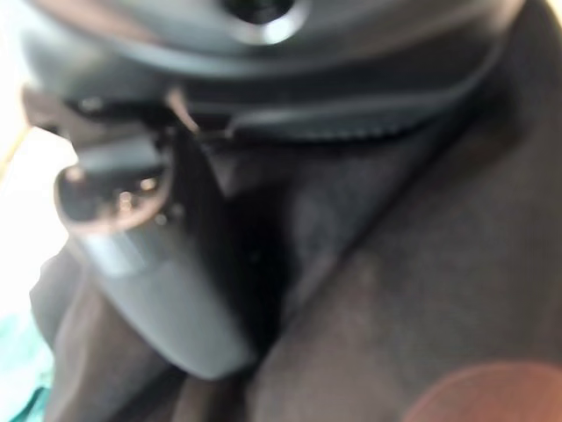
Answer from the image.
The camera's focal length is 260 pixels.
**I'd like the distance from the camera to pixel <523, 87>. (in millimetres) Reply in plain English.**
The z-distance from the camera to pixel <523, 87> is 70 mm.

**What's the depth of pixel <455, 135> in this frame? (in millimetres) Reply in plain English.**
Pixel <455, 135> is at a depth of 76 mm.

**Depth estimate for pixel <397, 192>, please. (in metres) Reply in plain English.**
In this image, the depth of pixel <397, 192> is roughly 0.078 m.

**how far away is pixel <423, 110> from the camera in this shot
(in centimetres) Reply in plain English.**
Relative to the camera, pixel <423, 110> sits at a depth of 6.8 cm.

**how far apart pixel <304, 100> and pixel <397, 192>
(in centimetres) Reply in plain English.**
The 3D distance between pixel <304, 100> and pixel <397, 192> comes to 3.9 cm.

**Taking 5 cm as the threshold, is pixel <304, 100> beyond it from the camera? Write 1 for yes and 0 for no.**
1

